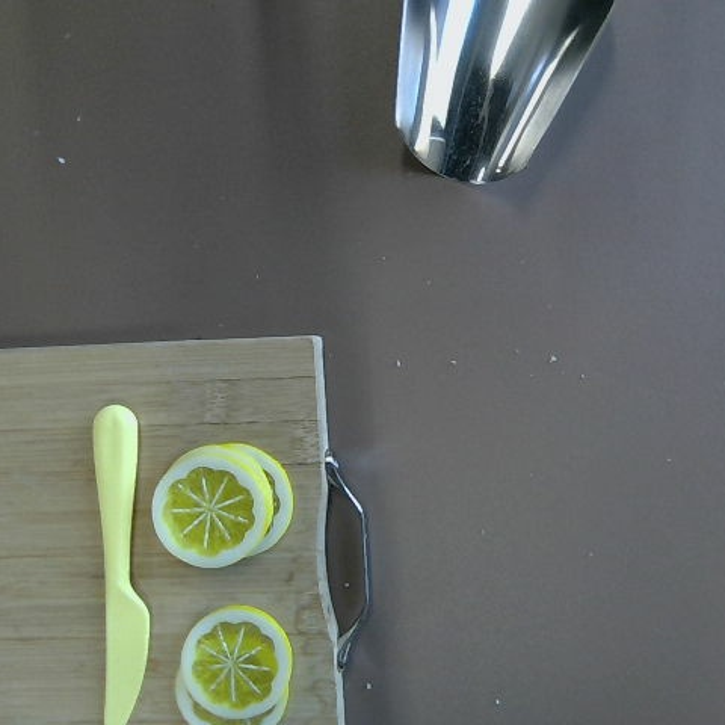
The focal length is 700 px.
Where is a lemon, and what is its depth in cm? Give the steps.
Pixel: (237, 653)
Endpoints: (180, 663), (292, 663)
Span in pixels = 292 − 180 = 112 px
Physical span ≈ 5.8 cm
Distance from the camera = focal length × physical span / span in pixels = 700 × 5.8 / 112 = 36.2 cm
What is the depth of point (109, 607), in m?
0.360
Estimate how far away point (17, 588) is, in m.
0.368
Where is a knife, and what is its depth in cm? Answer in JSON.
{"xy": [117, 423], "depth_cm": 35.2}
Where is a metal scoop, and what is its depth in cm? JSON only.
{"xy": [488, 67], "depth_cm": 33.6}
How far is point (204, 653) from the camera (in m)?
0.359
